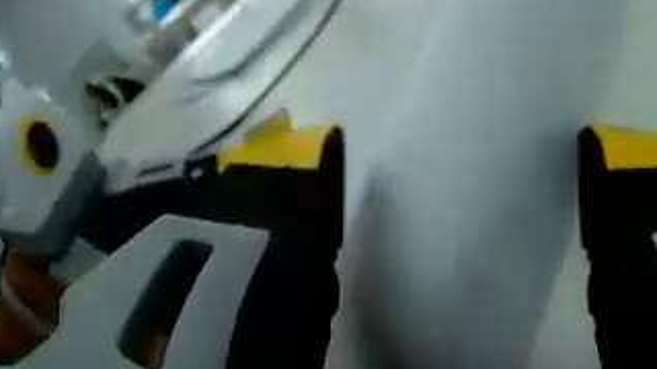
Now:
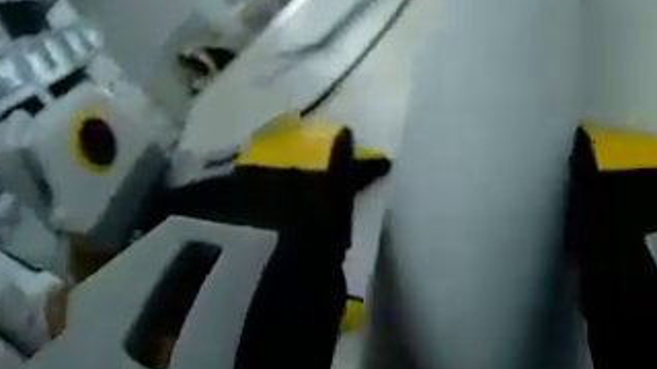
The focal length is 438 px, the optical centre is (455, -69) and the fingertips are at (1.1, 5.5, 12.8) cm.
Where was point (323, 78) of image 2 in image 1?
[237, 105]
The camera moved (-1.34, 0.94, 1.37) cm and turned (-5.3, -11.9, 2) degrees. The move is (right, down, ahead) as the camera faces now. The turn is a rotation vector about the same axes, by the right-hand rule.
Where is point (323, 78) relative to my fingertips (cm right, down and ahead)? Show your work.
Match in image 1: (237, 105)
Lens distortion: too large to triangulate
Depth: about 35.3 cm
Right of the camera: about -11.6 cm
Down from the camera: about 12.9 cm
Offset = (right, down, depth) - fingertips = (-11.6, 12.9, 35.3) - (1.1, 5.5, 12.8) = (-12.7, 7.4, 22.5) cm
Is that point where the fingertips would close? no
